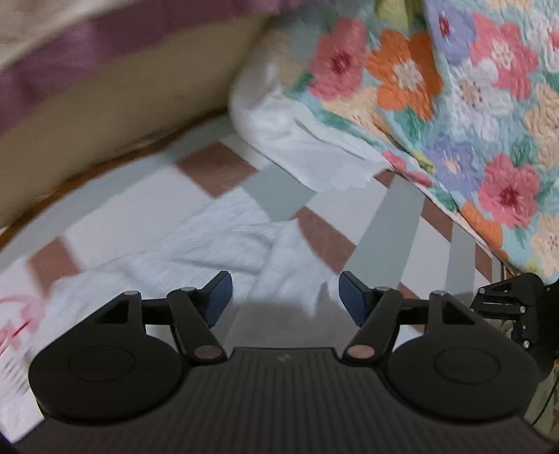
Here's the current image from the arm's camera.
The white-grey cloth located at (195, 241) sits 8.2 inches from the camera.
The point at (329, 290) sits 8.8 inches from the camera.
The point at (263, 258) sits 8.8 inches from the camera.
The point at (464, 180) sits 16.5 inches from the camera.
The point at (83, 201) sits 7.4 inches from the camera.
